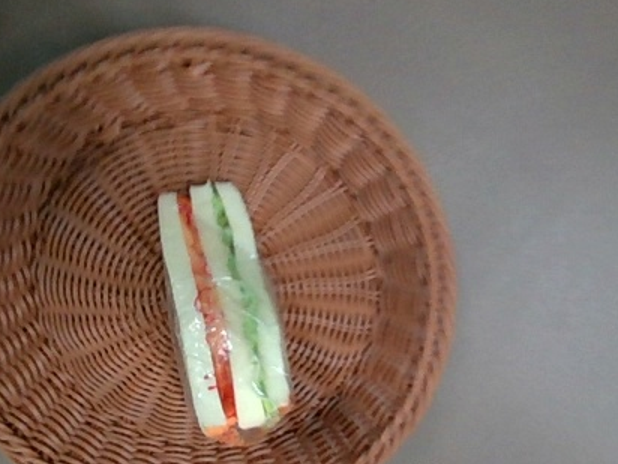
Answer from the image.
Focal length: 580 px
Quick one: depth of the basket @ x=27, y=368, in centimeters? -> 34.4
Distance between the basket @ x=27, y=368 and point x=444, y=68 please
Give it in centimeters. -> 30.8
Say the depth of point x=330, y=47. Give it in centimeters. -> 35.3
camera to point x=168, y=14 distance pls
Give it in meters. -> 0.349
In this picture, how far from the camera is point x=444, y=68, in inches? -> 14.0
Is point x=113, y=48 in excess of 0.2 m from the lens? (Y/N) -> Y
